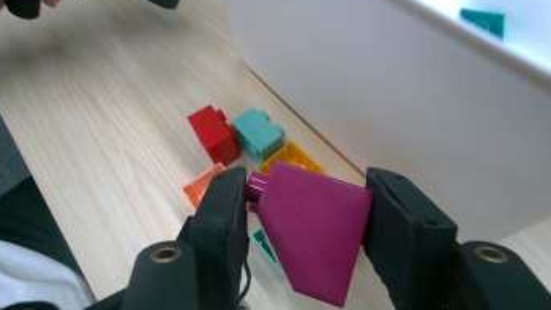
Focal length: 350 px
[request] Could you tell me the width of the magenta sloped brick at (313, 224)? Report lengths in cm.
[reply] I'd say 2.6cm.
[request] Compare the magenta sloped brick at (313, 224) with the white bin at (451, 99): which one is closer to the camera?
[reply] The magenta sloped brick is closer.
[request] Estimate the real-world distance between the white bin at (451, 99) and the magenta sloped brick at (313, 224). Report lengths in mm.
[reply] Close to 75mm.
